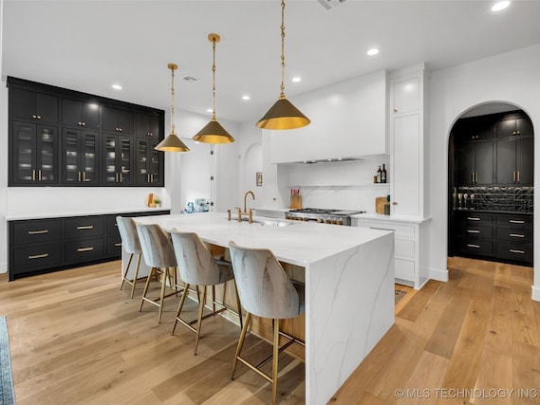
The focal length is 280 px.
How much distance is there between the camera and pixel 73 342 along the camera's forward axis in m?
2.29

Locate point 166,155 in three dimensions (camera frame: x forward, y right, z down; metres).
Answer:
(5.66, -2.10, -0.96)

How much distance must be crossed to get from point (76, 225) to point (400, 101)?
512cm

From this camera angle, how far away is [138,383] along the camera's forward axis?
1832 millimetres

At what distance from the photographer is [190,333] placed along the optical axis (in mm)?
2466

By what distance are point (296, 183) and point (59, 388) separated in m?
4.52

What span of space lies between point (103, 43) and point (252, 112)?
10.7 feet

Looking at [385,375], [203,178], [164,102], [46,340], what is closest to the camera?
[385,375]

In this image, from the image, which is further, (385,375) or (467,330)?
(467,330)

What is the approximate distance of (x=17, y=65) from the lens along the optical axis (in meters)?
3.52

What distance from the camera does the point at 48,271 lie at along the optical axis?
4122mm

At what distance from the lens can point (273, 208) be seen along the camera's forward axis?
5541 mm

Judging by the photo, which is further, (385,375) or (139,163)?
(139,163)

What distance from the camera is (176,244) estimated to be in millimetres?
2188

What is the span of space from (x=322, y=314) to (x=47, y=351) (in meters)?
2.17

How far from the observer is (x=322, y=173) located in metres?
5.12

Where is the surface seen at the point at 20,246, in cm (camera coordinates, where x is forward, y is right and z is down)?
(385, -348, 61)

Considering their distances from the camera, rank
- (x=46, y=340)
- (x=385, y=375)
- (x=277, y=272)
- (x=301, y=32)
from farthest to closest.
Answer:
(x=301, y=32) → (x=46, y=340) → (x=385, y=375) → (x=277, y=272)

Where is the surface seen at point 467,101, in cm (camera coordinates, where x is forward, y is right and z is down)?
(360, 249, -128)

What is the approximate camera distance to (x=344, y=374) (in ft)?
6.07

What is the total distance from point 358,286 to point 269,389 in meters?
0.88

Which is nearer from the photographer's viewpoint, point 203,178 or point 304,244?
point 304,244

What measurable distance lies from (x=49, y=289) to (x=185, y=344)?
7.75ft
